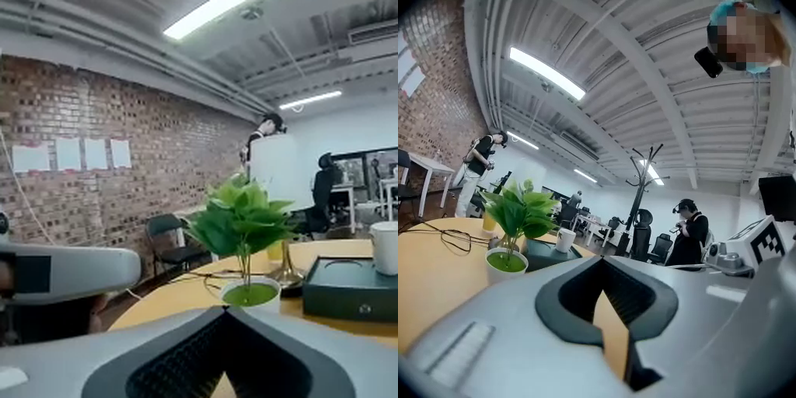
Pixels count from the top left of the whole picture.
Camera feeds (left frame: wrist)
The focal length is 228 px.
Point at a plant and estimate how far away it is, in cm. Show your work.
Position in the image: (243, 219)
Edge pixels: (217, 255), (268, 195)
Size in pixels = √((268 − 217)² + (255 − 195)²) = 79 px
Actual size ≈ 12.0 cm
Depth = focal length × actual size ÷ size in pixels = 228 × 12.0 ÷ 79 = 34.6 cm
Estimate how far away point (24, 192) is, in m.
1.507
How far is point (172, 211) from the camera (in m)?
2.941
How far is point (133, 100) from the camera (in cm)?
249.6
